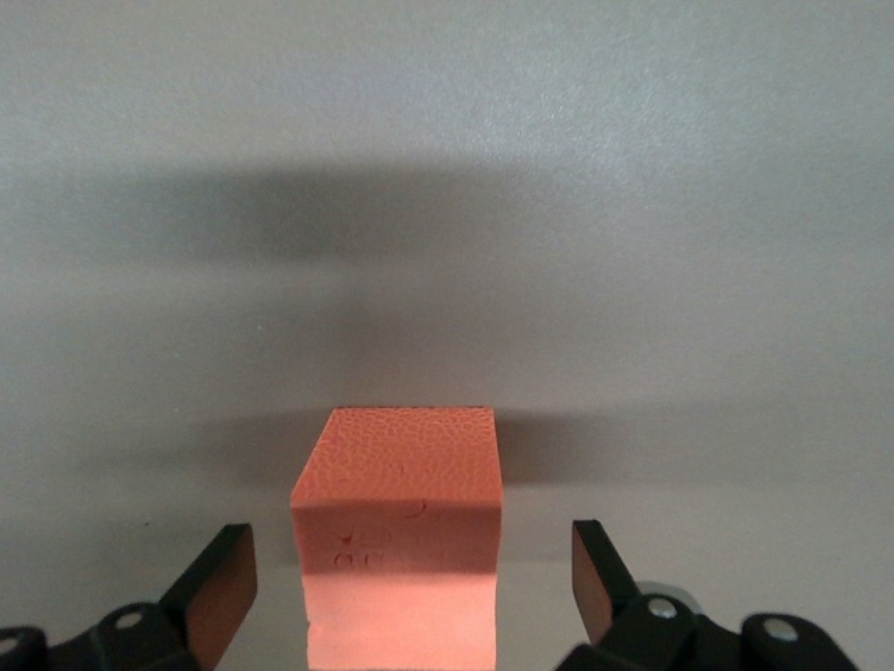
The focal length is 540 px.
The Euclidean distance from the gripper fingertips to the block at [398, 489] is 27 mm.
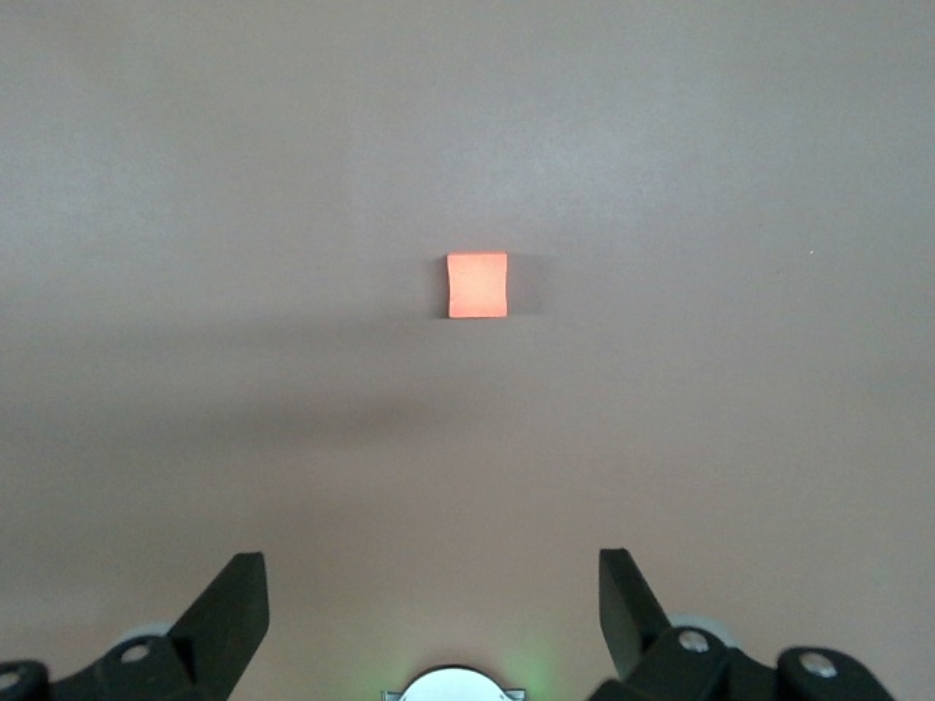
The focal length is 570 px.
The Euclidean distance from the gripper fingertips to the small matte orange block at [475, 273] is 435 mm.
